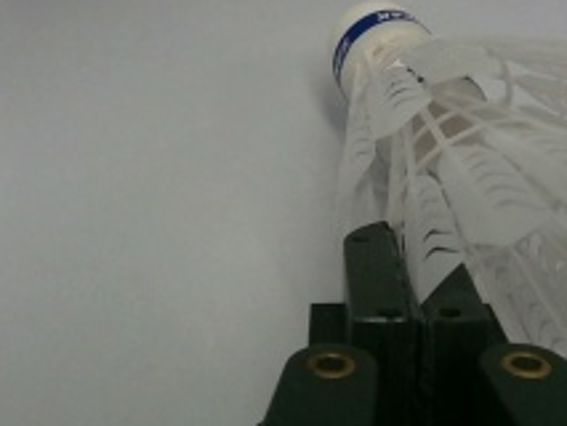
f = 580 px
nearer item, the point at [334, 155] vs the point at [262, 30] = point at [334, 155]
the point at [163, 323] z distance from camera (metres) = 0.122
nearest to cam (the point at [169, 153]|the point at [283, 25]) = point at [169, 153]
